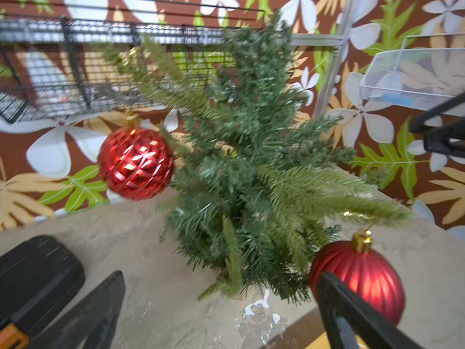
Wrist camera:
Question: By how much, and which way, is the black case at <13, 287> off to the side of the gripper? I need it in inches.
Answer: left by 13.0 inches

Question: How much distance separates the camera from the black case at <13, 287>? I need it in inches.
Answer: 12.2 inches

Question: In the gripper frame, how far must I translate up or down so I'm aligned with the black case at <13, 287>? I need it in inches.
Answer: down by 8.0 inches

